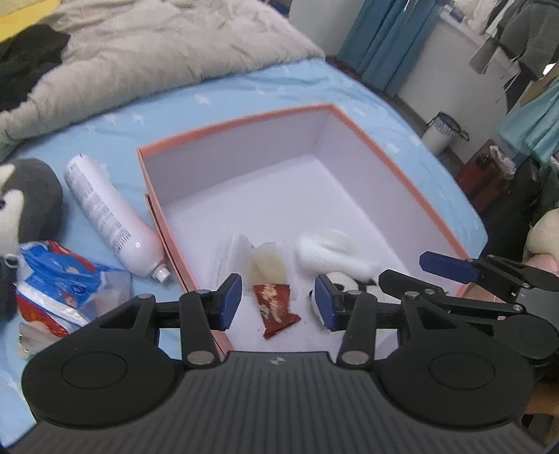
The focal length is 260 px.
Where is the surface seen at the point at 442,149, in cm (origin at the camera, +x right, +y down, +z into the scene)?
(125.0, -54.2, 167.5)

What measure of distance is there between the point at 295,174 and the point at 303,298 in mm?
210

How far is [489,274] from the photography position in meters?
0.157

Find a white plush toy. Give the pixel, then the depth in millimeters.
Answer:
(332, 251), 309 millimeters

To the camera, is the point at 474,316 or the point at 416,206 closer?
the point at 474,316

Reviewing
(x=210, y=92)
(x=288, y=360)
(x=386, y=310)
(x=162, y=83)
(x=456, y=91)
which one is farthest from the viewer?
(x=456, y=91)

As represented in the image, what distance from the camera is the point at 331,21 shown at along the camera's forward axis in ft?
5.142

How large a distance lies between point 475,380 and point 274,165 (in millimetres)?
421

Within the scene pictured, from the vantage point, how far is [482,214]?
1.241m

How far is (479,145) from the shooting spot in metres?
1.532

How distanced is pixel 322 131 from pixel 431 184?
1.072ft

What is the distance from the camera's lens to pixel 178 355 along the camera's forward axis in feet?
0.844

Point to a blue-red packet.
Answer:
[56, 290]

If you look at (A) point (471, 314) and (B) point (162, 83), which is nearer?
(A) point (471, 314)

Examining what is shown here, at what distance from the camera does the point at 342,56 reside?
6.414 ft

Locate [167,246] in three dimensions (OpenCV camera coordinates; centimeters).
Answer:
(-13.1, 3.1, 28.7)

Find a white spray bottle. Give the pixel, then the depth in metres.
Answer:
(112, 217), 0.271 metres

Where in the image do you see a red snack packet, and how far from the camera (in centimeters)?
(276, 307), 28.7 centimeters

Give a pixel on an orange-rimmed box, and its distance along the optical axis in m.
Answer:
[362,154], 0.383 m

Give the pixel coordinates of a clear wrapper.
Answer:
(266, 262)

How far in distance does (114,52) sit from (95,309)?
1.557 feet

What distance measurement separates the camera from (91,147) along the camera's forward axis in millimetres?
361

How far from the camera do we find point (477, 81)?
1.304 m
